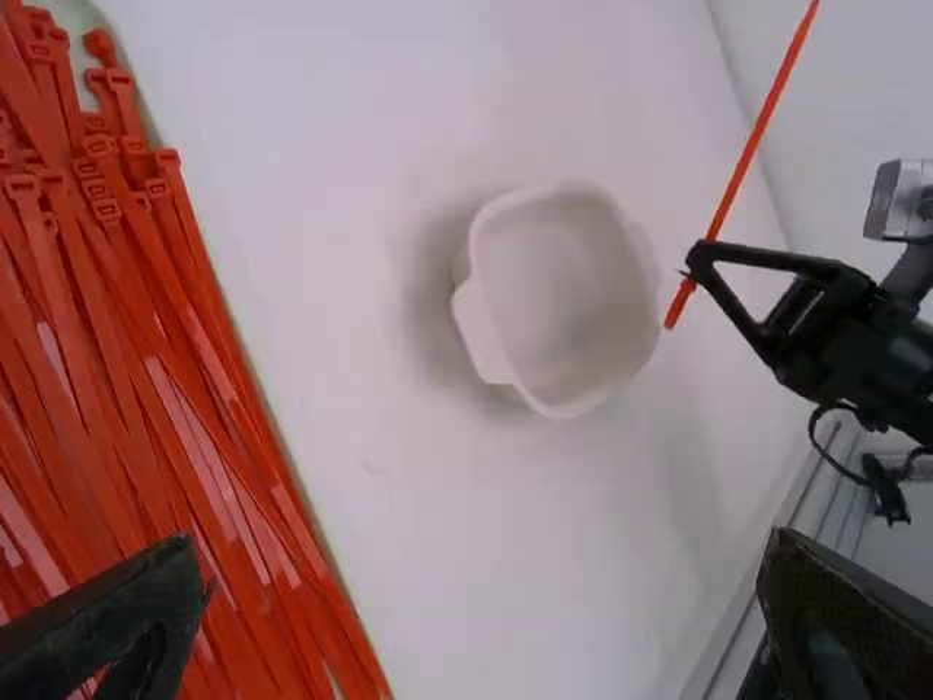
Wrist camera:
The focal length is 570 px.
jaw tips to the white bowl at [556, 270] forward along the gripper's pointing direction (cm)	35.2
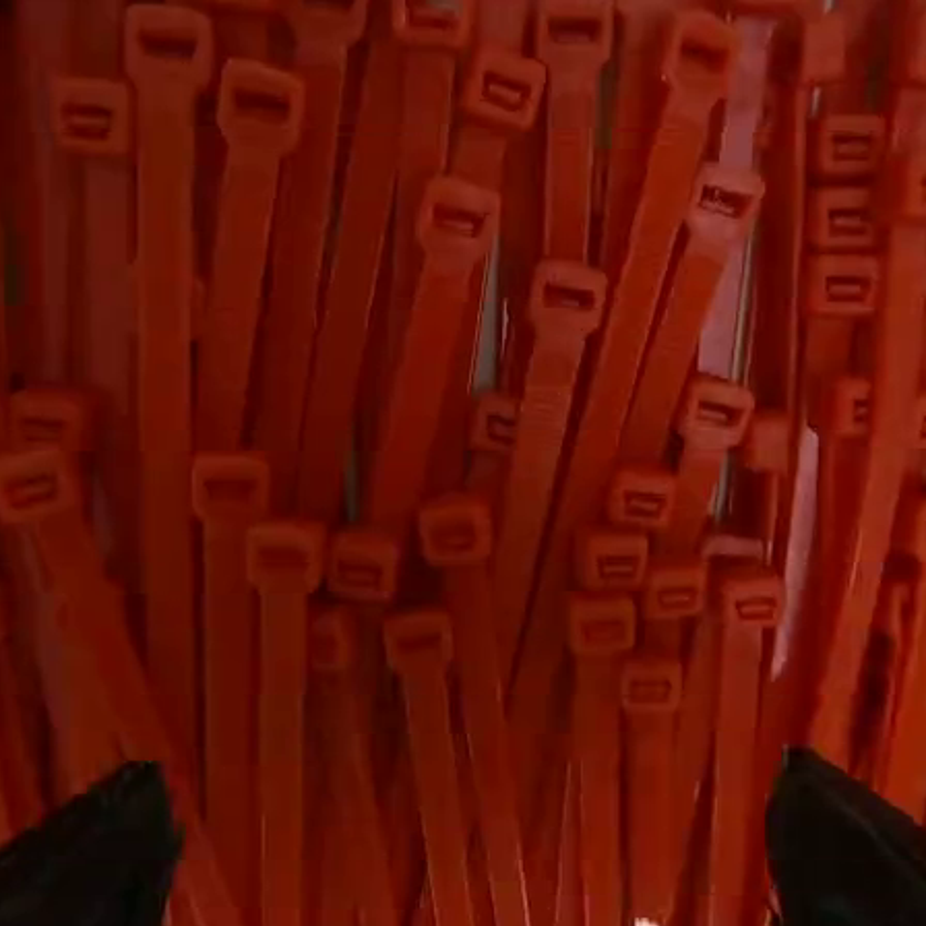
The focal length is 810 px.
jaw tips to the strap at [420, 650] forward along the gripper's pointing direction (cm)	2.2
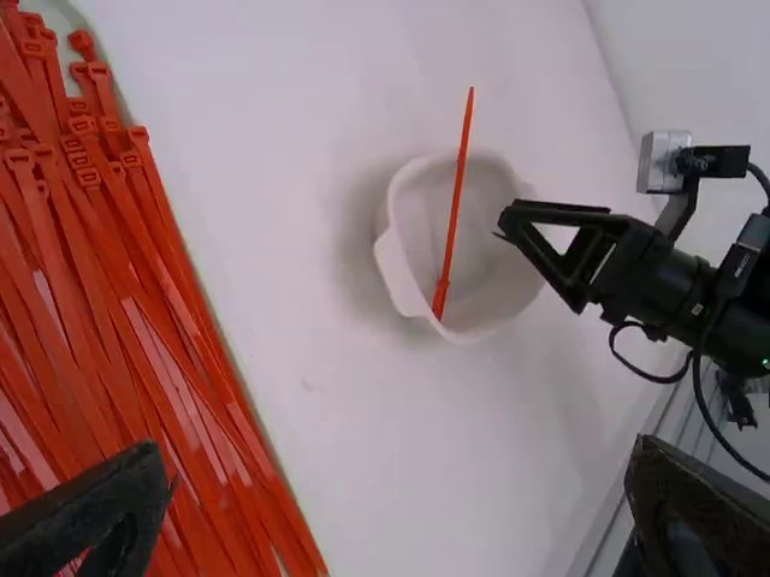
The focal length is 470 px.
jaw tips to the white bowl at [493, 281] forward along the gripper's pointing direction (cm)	33.8
